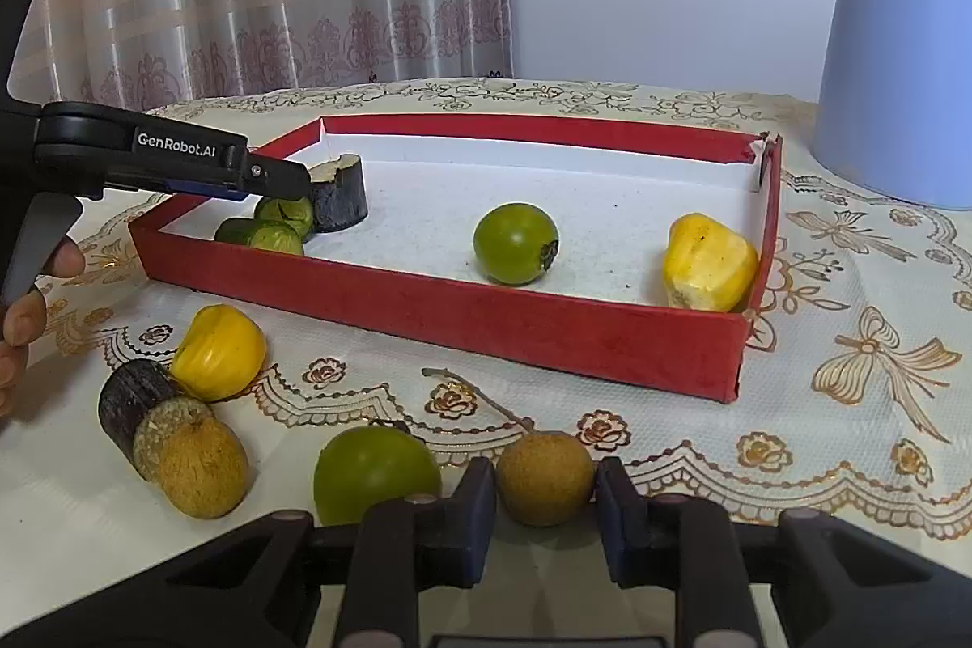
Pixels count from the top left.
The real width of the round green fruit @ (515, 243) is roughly 0.035 m.
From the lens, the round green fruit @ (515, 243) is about 0.245 m away.
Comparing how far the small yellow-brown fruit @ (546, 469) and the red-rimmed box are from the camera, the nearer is the small yellow-brown fruit.
